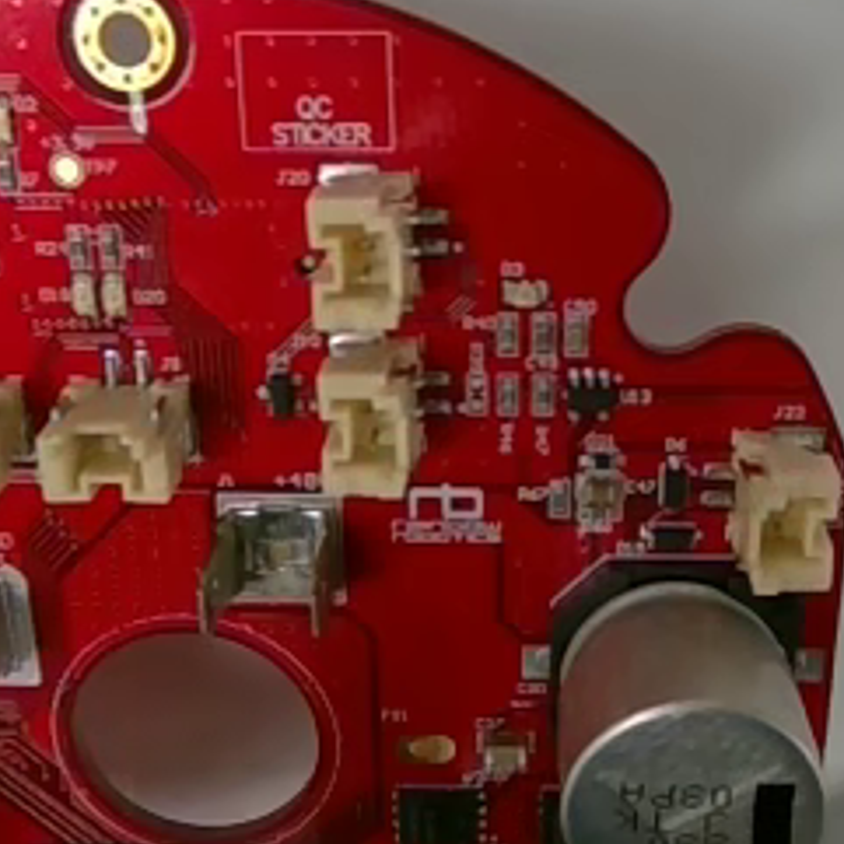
To protect a centred gripper from the white connector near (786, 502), on which side should a bumper pad go, left or right?
right
For someone facing the lens head-on, which arm, right or left, could reach the white connector without crossing their body?
left
